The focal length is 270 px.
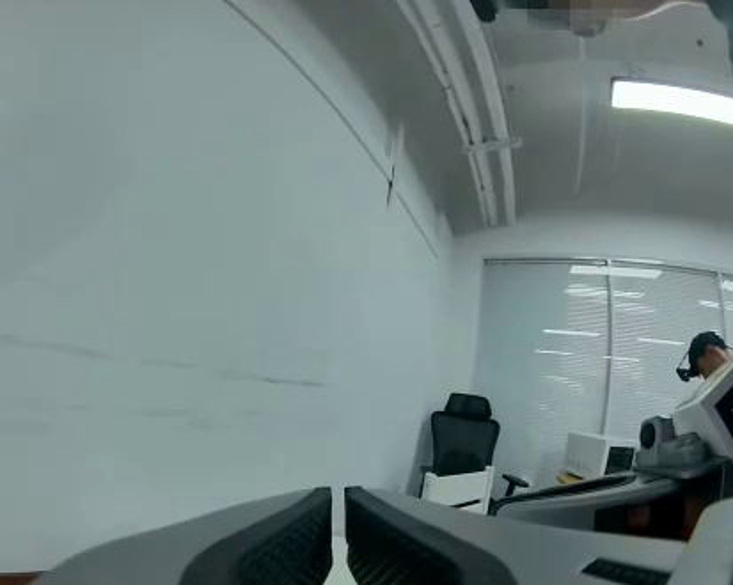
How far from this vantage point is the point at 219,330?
580 millimetres

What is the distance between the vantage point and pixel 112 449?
0.323 meters

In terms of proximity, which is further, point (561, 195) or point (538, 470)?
point (561, 195)

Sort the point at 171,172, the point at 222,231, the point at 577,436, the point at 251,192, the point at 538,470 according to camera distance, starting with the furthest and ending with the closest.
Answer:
1. the point at 538,470
2. the point at 577,436
3. the point at 251,192
4. the point at 222,231
5. the point at 171,172

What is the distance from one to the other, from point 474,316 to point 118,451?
240.7 centimetres

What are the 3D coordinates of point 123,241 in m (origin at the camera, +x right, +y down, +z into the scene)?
(-0.460, -0.124, 0.412)

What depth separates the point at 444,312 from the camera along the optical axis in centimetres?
227.8

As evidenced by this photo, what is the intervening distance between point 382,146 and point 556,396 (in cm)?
211.1

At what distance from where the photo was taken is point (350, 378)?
104.6 centimetres

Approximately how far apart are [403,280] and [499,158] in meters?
1.197

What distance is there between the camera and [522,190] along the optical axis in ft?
8.172

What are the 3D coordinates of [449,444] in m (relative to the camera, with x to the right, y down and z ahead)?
(0.625, 1.056, 1.687)

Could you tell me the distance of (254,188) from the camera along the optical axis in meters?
0.704

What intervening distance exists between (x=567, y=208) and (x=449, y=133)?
1248mm

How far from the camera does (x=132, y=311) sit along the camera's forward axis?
0.415 m

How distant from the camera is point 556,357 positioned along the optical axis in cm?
188.7

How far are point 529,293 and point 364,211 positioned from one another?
171.3 cm

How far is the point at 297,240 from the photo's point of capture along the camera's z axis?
83.6 cm

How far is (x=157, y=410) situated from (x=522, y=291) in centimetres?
251.6

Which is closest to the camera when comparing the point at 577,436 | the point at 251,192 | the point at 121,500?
the point at 121,500

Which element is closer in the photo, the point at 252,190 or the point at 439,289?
the point at 252,190

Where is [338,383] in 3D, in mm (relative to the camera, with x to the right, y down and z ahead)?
(-106, 345, 972)

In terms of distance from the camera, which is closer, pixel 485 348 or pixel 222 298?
pixel 222 298
